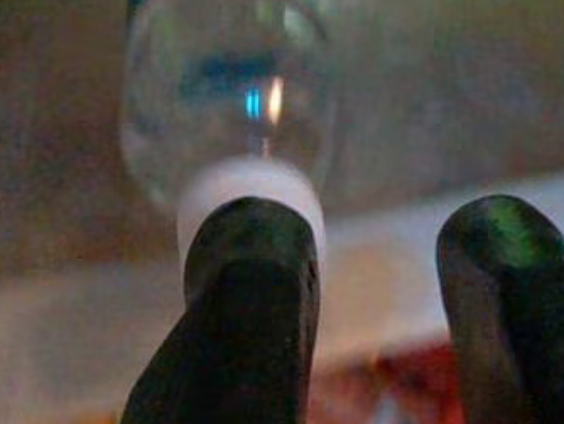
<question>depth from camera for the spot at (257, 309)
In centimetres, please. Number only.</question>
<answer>6.9</answer>
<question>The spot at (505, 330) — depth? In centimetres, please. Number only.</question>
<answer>7.0</answer>
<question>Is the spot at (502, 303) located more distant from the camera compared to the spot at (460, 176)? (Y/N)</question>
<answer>N</answer>
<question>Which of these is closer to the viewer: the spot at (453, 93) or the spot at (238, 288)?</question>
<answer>spot at (238, 288)</answer>
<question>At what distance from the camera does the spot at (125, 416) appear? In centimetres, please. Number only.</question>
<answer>6.9</answer>
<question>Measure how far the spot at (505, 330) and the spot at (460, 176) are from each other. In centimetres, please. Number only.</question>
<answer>14.8</answer>
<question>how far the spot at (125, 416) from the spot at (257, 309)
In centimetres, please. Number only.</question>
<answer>1.7</answer>
